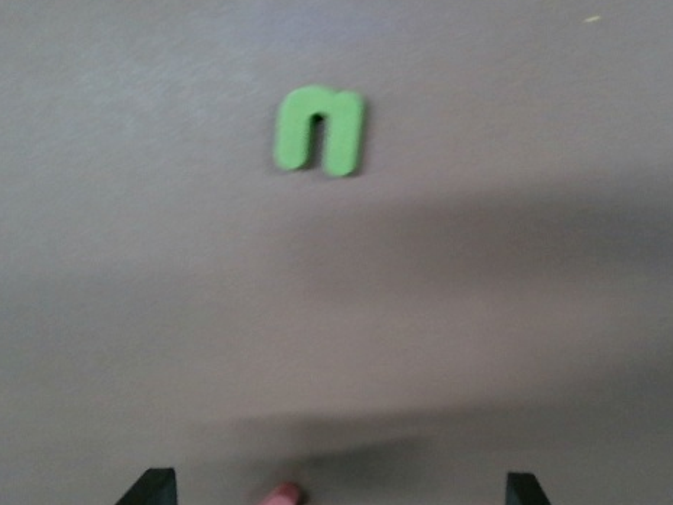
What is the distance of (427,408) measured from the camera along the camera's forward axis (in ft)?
0.602

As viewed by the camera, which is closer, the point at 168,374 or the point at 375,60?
the point at 375,60

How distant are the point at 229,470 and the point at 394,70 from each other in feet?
0.475

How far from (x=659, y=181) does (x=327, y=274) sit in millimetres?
106

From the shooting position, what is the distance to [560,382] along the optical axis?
0.176m

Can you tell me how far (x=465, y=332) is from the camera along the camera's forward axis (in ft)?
0.583

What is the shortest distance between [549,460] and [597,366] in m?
0.037

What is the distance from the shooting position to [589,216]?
167mm

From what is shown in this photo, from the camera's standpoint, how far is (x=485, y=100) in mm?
166

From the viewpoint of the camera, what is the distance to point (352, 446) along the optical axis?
0.620 ft

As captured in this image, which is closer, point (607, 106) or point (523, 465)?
point (607, 106)

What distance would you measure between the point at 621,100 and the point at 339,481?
15.3 centimetres

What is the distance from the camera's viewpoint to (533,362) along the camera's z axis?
0.579ft

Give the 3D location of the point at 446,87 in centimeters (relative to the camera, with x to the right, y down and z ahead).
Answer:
(3.3, -4.9, 16.7)

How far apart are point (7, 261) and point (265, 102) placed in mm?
102

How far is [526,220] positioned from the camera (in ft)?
0.556

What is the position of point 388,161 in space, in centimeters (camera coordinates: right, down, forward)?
(1.6, -2.8, 17.2)

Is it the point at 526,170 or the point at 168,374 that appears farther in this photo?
the point at 168,374

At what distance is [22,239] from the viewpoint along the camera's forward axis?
192 millimetres

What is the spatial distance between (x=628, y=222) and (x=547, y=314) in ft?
0.124

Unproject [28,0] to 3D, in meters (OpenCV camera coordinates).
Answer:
(-0.092, -0.075, 0.179)
